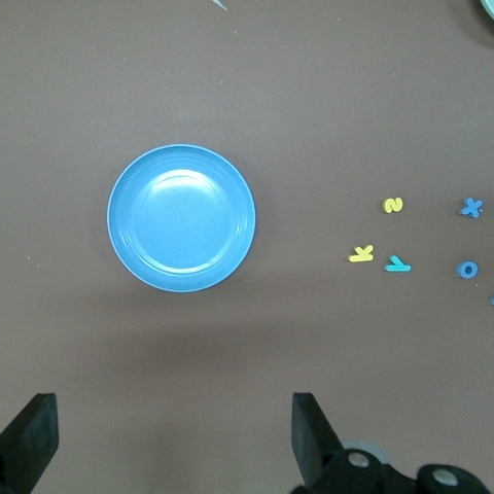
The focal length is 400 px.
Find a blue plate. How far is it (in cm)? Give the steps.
Position in the image: (180, 220)
Opposite edges: (107, 218), (254, 218)
Size in the image = 254 - 107 = 147 px
Real size ≈ 19.6 cm
Depth = focal length * real size / size in the image = 400 * 19.6 / 147 = 53.3 cm
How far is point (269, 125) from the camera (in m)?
0.538
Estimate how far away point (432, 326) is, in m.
0.582
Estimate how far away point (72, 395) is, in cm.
59.2
